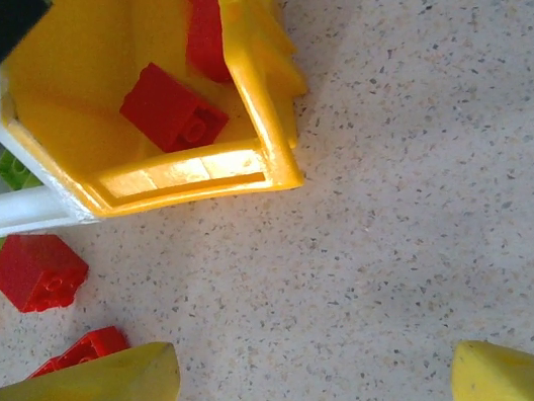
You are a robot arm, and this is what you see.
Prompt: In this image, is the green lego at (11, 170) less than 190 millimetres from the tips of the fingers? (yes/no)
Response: No

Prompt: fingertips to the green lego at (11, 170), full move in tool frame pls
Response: 207 millimetres left, 20 millimetres down and 186 millimetres forward

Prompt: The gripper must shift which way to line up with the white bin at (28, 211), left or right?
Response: Left

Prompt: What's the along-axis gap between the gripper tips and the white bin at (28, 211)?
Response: 131 millimetres

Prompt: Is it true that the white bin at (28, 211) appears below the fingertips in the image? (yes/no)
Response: No

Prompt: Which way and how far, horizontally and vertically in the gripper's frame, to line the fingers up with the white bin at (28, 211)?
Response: 160 millimetres left and 24 millimetres down

